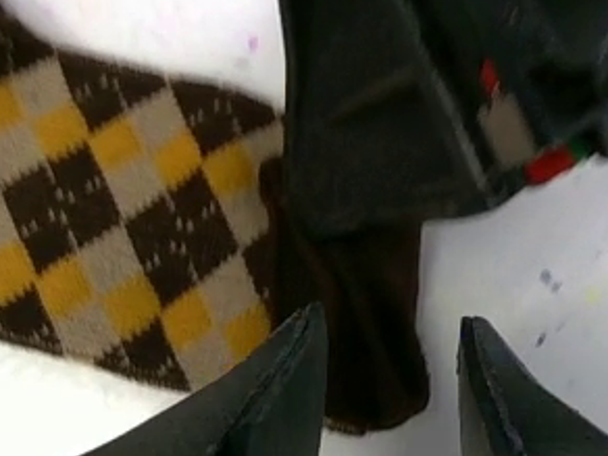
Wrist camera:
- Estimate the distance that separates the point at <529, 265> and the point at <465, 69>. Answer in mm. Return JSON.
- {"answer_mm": 105}
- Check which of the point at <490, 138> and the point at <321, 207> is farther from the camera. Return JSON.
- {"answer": "point at <321, 207>"}
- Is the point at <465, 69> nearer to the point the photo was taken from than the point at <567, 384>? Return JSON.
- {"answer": true}
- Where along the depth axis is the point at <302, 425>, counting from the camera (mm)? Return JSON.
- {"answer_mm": 115}
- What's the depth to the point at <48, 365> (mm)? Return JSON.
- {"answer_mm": 205}
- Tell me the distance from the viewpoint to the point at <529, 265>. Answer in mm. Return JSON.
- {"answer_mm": 212}
